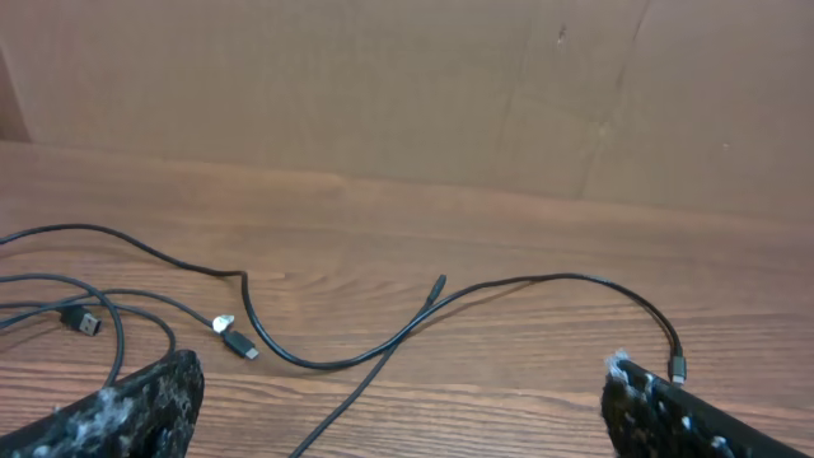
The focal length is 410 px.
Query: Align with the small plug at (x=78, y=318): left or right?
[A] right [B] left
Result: [B]
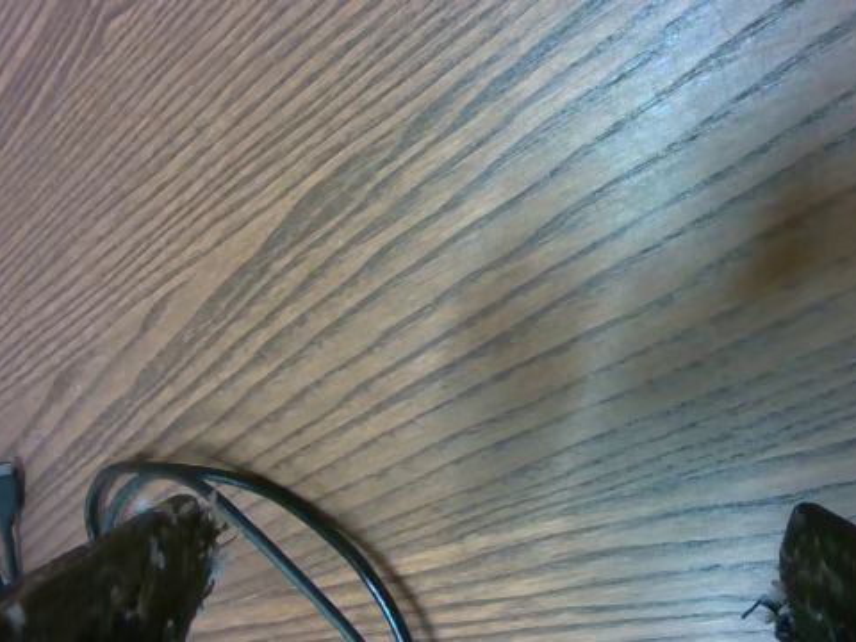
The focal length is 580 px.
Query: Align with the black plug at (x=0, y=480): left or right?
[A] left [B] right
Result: [A]
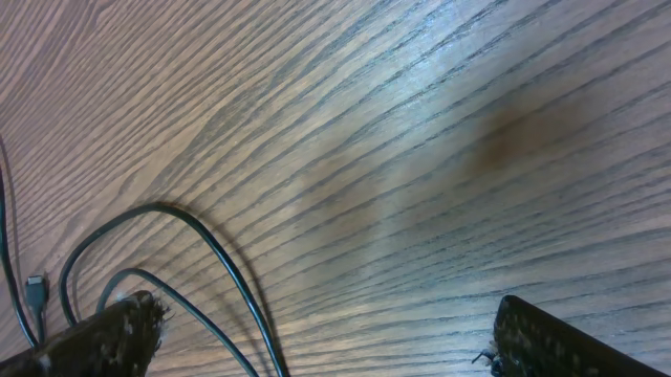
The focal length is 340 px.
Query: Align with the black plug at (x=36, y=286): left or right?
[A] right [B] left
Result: [B]
